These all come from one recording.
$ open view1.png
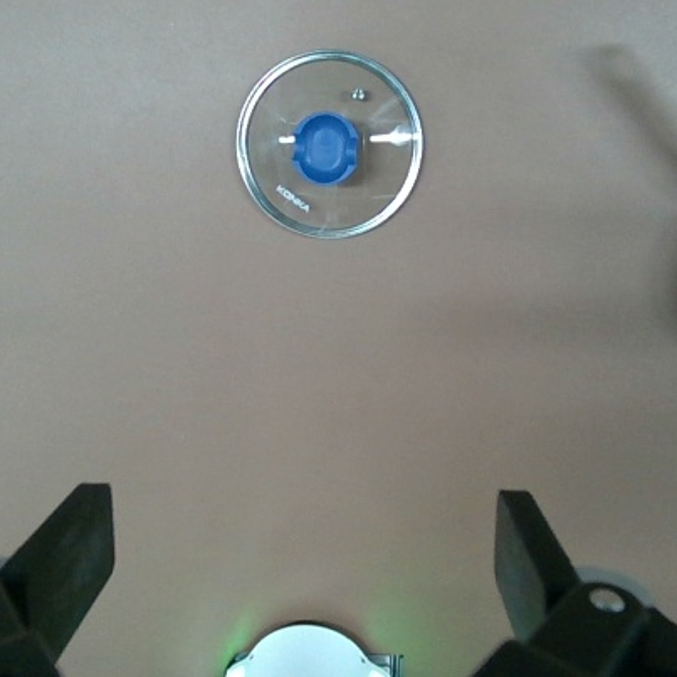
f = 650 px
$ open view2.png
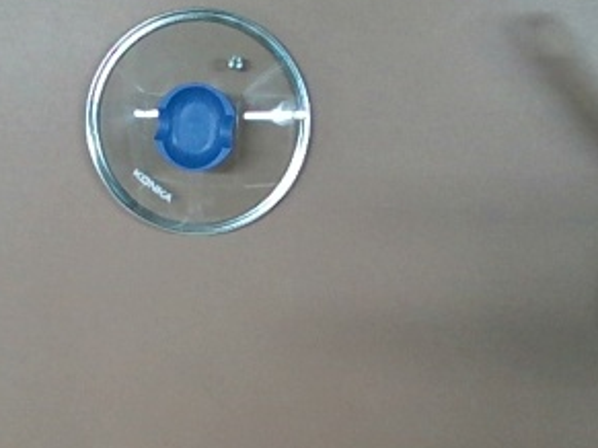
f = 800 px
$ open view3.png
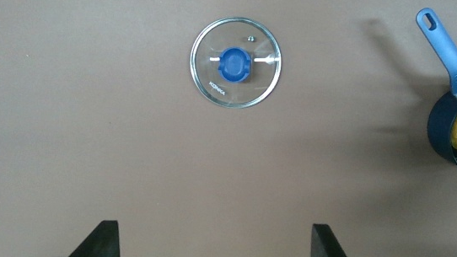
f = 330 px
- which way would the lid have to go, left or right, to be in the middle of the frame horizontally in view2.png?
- right
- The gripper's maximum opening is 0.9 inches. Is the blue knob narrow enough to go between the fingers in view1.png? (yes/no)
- no
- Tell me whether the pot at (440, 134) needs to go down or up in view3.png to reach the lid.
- up
